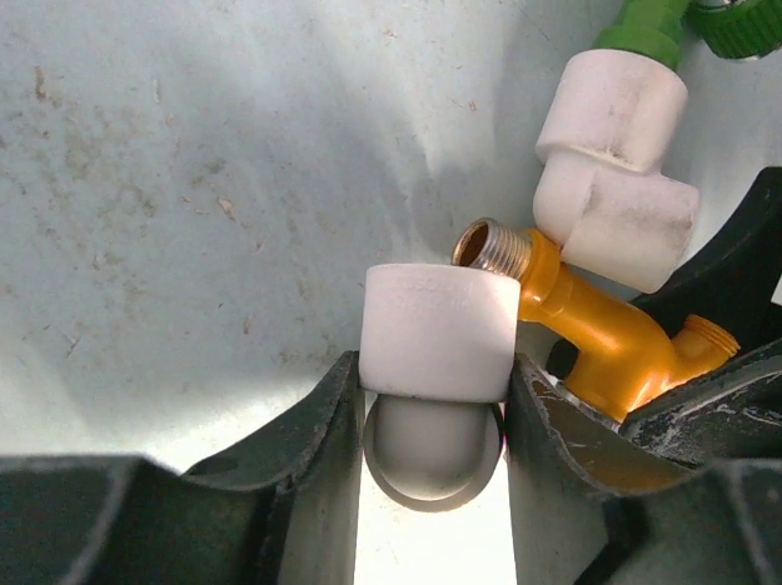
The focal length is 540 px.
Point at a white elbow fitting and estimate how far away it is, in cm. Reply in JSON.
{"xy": [614, 211], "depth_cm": 14.4}
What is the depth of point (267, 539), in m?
0.055
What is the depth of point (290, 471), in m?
0.071
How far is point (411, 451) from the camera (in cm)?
11.6
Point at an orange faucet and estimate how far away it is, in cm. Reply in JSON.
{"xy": [633, 363], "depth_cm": 17.0}
